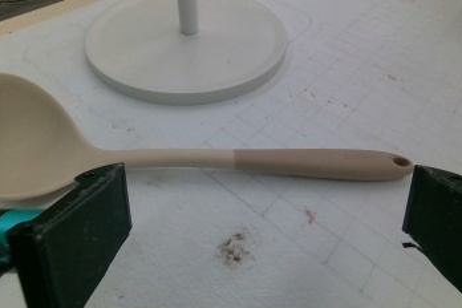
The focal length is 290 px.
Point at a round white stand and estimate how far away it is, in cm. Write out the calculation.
Pixel: (167, 67)
Endpoints: (86, 52), (284, 52)
Size in pixels = 284 - 86 = 198 px
Real size ~ 19.6 cm
Distance from the camera = focal length * real size / size in pixels = 290 * 19.6 / 198 = 28.7 cm
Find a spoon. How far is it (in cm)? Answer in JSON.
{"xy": [23, 149], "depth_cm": 20.0}
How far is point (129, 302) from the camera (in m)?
0.16
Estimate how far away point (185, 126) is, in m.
0.24
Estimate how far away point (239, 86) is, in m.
0.26
